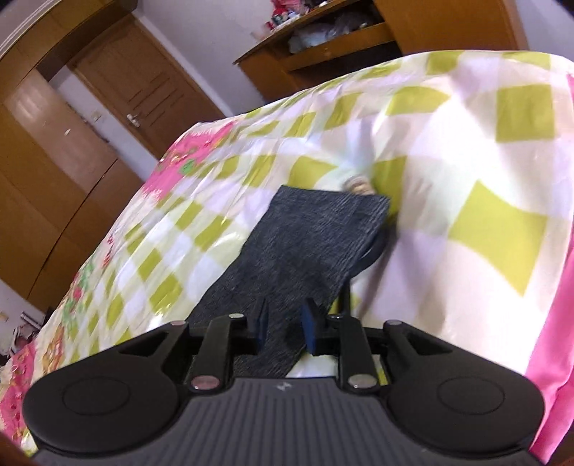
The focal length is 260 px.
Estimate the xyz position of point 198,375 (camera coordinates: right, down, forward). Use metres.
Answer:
(-0.021, 0.034, 0.058)

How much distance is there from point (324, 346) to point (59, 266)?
8.661 ft

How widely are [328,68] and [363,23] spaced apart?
0.996 ft

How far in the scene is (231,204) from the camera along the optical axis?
365mm

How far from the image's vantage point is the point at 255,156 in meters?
0.405

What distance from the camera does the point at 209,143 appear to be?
0.747 m

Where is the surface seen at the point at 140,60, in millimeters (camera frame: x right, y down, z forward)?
(-1523, -1926, 2076)

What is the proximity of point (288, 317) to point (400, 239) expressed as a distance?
0.085 m

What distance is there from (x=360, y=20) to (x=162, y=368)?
99.8cm

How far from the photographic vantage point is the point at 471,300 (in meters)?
0.094

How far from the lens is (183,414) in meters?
0.044

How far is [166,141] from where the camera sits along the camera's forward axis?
2535 mm

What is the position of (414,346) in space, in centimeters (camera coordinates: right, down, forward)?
(4.2, 3.4, 7.2)

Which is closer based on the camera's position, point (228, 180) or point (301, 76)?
point (228, 180)

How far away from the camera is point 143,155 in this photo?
2436mm

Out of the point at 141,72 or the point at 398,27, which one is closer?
the point at 398,27

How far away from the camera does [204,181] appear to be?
0.505 m

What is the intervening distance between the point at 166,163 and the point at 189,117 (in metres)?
2.003

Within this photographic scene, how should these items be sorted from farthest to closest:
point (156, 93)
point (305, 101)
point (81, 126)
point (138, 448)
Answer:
point (156, 93) → point (81, 126) → point (305, 101) → point (138, 448)

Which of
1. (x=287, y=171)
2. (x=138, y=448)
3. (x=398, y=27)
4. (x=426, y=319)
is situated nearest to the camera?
(x=138, y=448)

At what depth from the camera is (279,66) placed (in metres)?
1.051

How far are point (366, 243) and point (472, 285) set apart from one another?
6.9 centimetres
